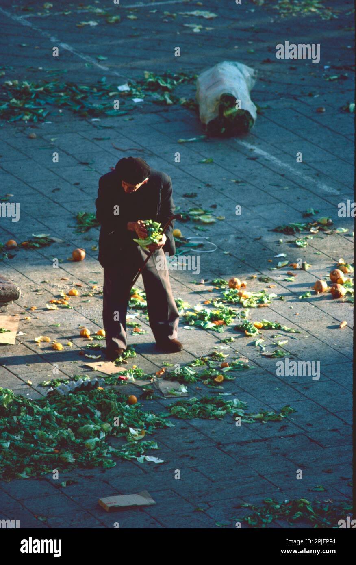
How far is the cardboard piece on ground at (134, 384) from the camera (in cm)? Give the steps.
Edge pixels: (111, 386), (150, 384)
Physical size ~ 34.2 cm
Apparent size = sqrt((150 - 111)**2 + (386 - 384)**2) = 39 px
Focal length ~ 1660 px
Distance from the camera = focal length * physical size / apparent size = 1660 * 34.2 / 39 = 1455.7 cm
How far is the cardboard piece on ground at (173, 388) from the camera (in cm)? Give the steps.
Edge pixels: (156, 386), (187, 392)
Physical size ~ 27.7 cm
Apparent size = sqrt((187 - 156)**2 + (392 - 386)**2) = 32 px
Distance from the camera = focal length * physical size / apparent size = 1660 * 27.7 / 32 = 1436.9 cm
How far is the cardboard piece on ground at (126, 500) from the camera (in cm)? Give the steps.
Edge pixels: (98, 505), (152, 497)
Physical size ~ 35.2 cm
Apparent size = sqrt((152 - 98)**2 + (505 - 497)**2) = 55 px
Distance from the camera = focal length * physical size / apparent size = 1660 * 35.2 / 55 = 1062.4 cm
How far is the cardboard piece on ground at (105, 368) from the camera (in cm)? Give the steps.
Edge pixels: (86, 367), (124, 367)
Physical size ~ 34.0 cm
Apparent size = 124 - 86 = 38 px
Distance from the camera = focal length * physical size / apparent size = 1660 * 34.0 / 38 = 1485.3 cm
